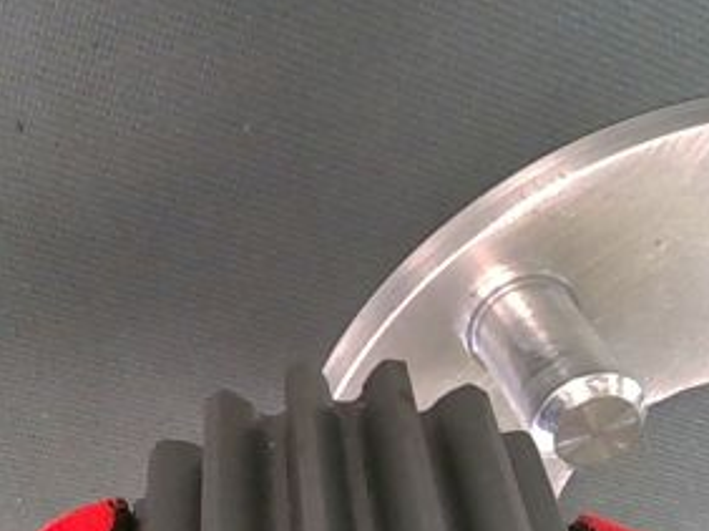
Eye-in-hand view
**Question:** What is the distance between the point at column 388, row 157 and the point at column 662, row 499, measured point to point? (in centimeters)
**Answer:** Roughly 8.3 cm

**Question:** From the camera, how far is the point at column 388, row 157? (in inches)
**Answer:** Roughly 5.3 in

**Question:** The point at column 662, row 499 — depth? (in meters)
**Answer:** Roughly 0.173 m

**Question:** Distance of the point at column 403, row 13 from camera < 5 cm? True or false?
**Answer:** False

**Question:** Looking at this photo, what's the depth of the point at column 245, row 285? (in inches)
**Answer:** Roughly 5.4 in

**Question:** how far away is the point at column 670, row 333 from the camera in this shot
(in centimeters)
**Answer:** Roughly 15.2 cm

